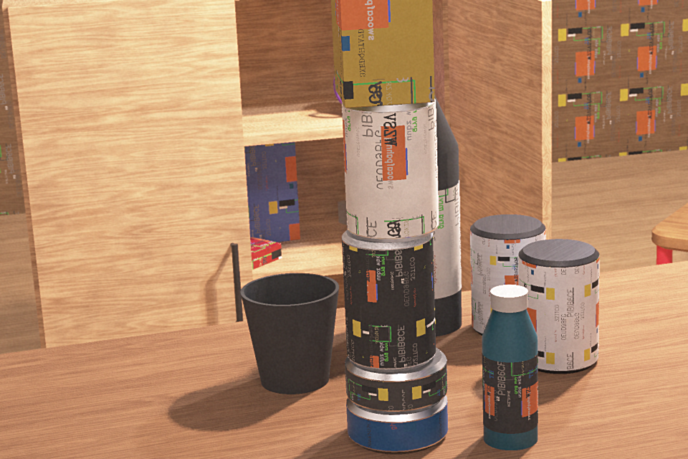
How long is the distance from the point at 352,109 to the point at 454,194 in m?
0.312

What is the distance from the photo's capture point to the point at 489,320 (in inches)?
44.86

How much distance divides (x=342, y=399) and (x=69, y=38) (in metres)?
1.035

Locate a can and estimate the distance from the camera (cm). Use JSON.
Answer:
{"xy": [562, 302], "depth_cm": 127.3}

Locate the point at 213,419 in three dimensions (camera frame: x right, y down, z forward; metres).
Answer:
(-0.114, 0.167, 1.236)

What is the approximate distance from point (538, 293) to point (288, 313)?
22.9 centimetres

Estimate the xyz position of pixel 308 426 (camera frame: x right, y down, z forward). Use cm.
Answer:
(-3.1, 17.0, 121.3)

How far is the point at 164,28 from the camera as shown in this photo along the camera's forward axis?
213.1cm

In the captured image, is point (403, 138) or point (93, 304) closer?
point (403, 138)

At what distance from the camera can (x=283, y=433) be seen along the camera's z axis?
3.943 feet

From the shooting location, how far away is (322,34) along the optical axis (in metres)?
2.484

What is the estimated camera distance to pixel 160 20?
2.126 m

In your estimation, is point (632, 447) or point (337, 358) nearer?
point (632, 447)

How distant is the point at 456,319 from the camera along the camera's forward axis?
1.411 meters

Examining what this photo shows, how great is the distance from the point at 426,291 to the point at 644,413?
233 mm

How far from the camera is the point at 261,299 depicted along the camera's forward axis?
131.6cm

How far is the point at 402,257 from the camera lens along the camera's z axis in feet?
3.638

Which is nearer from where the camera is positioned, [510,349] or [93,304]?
[510,349]
